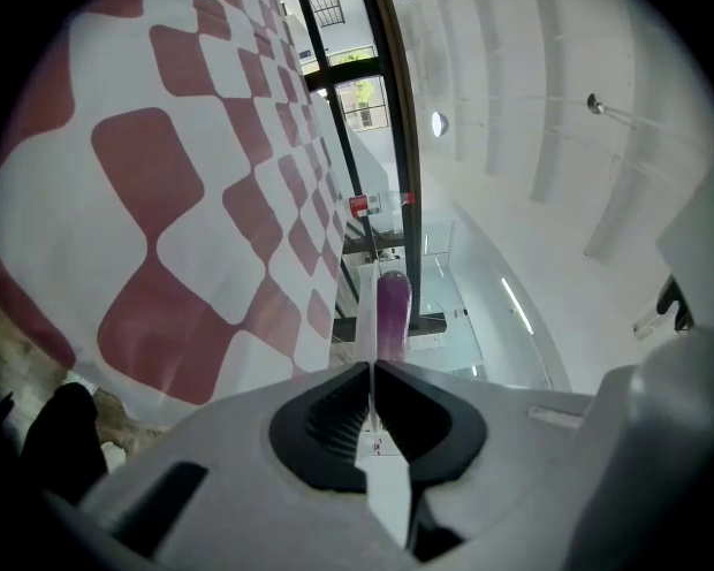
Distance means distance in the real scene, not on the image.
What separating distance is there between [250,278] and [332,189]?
0.415m

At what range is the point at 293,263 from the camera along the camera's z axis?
241mm

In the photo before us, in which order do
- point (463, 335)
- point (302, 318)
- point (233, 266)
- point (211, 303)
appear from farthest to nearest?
1. point (463, 335)
2. point (302, 318)
3. point (233, 266)
4. point (211, 303)

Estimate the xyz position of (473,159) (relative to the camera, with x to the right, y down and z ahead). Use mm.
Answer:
(2740, -2980, 3029)

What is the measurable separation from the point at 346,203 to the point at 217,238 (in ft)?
1.438

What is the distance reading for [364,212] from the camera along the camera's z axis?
19.61 inches

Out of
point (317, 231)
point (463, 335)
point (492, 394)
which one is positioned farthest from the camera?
point (463, 335)

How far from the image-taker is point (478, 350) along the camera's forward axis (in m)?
3.207

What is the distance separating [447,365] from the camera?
127.78 inches

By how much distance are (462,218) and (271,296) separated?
4.346 m

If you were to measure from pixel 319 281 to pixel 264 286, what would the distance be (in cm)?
14.7

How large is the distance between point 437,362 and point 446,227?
9.822 ft

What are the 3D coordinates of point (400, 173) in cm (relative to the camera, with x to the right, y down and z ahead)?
(15.4, -40.8, 55.0)

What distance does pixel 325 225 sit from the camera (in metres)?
0.389

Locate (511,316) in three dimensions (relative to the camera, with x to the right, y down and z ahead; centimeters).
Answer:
(283.9, 58.5, 251.3)

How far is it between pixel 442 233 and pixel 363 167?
268.2 cm

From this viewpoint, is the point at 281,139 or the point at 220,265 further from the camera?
the point at 281,139

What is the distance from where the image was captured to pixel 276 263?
0.205 meters

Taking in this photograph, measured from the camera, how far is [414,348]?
3513 millimetres

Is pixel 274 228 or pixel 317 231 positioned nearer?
pixel 274 228

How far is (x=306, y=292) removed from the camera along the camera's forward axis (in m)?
0.268

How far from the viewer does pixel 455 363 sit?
3.229 m

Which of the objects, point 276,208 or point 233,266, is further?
point 276,208
